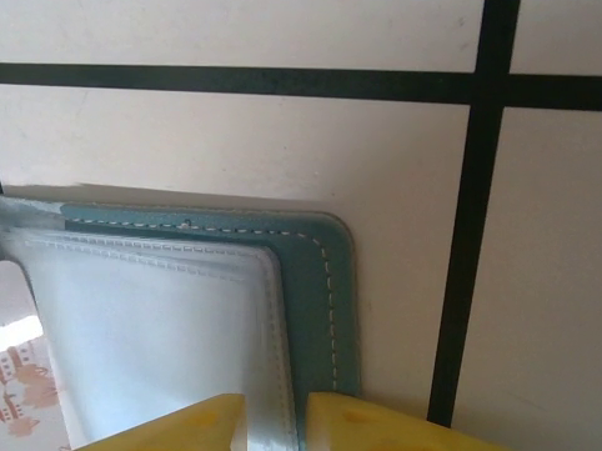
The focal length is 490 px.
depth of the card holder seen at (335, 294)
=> Roughly 8.0 centimetres
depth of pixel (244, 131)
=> Roughly 7.8 centimetres
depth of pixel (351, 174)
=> Roughly 7.4 centimetres
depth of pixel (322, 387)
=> Roughly 8.8 centimetres
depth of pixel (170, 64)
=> Roughly 7.8 centimetres
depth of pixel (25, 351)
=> Roughly 10.6 centimetres
